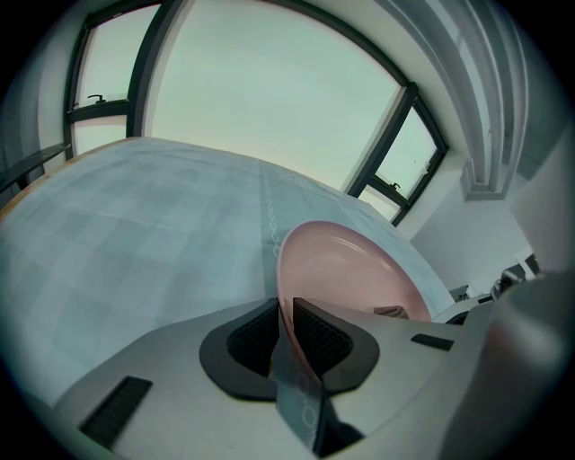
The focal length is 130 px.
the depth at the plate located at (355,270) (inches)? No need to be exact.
7 in
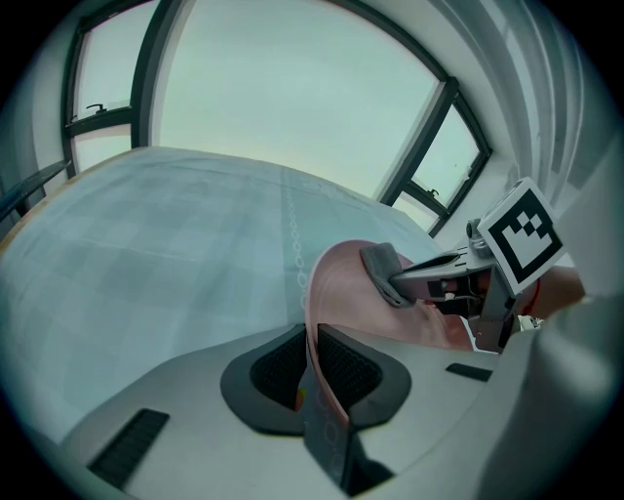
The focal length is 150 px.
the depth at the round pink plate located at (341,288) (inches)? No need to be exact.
6 in
